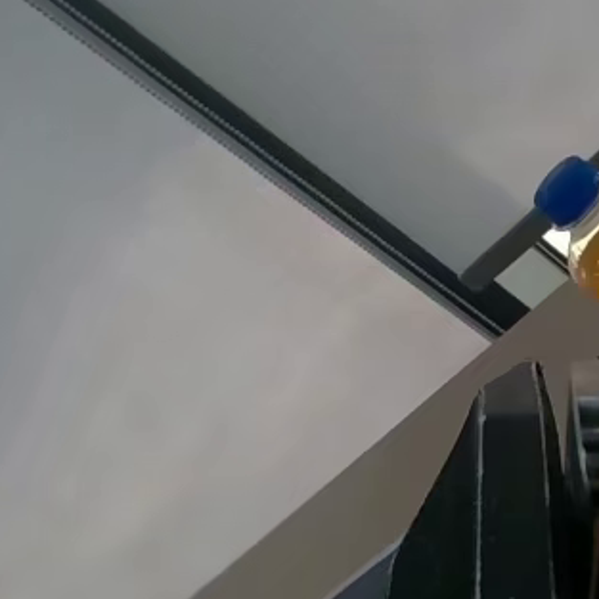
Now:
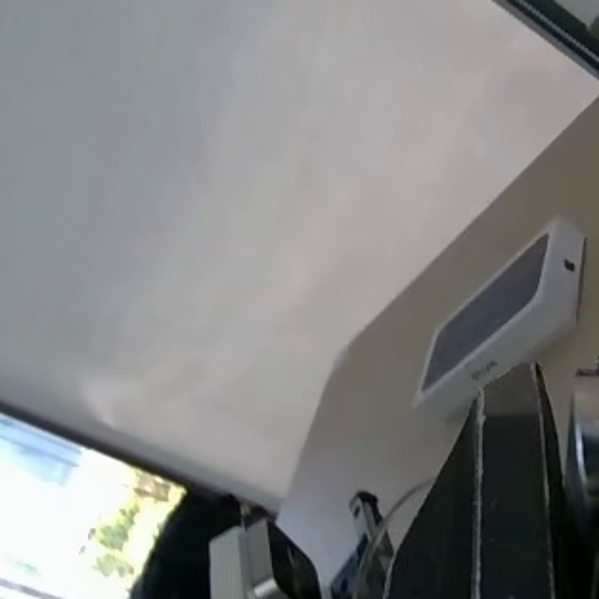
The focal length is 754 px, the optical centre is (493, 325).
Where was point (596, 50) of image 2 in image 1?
[474, 303]
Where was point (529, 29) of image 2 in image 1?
[399, 273]
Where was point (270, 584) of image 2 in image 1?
out of view
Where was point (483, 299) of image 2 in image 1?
[355, 597]
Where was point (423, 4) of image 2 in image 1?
[290, 245]
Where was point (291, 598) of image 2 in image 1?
out of view
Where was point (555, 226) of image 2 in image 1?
hidden
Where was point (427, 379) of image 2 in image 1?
out of view
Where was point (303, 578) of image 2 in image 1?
out of view
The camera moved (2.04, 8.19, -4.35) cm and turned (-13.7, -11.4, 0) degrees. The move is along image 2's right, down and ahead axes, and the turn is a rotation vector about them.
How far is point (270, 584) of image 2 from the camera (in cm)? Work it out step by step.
In image 1: out of view, so can't triangulate
Depth by eye ~ 30.1 cm
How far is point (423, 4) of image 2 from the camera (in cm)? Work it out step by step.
In image 1: (290, 245)
Lens distortion: small
Corrected for the turn = (290, 245) rotated by (13.7, 11.4, 0) degrees = (439, 60)
Disparity in y = 60 - 4 = 56 px
Pixels from centre = 60 - 325 = -265 px
Depth = (focal length * move down - pixels from centre * move ahead) / disparity = (754 * 8.19 - (-265) * (-4.35)) / 56 = (6175.26 - 1152.75) / 56 = 5022.51 / 56 = 89.7 cm
